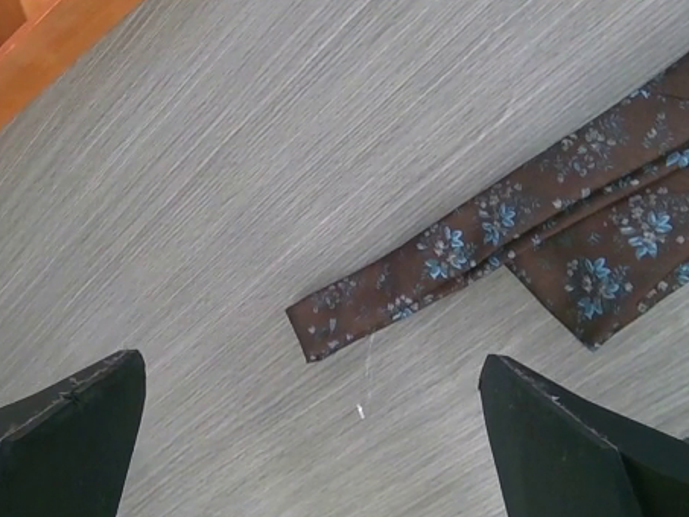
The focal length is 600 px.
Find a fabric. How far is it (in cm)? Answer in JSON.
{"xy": [619, 213], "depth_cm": 27.9}
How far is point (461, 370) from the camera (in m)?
0.33
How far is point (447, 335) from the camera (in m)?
0.33
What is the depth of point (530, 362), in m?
0.31
